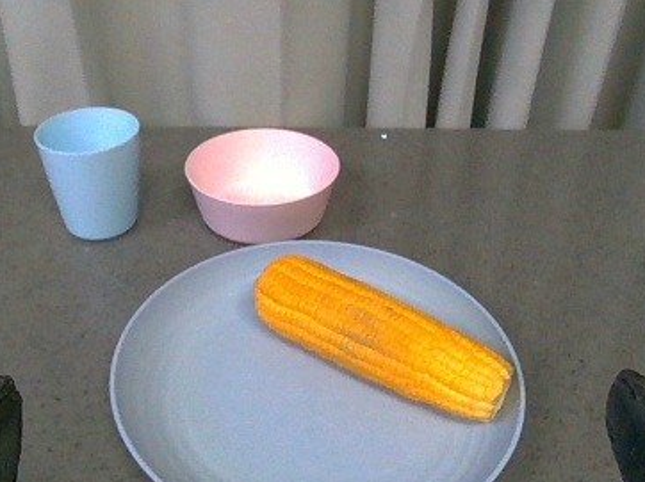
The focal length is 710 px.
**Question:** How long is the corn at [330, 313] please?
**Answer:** 0.155 m

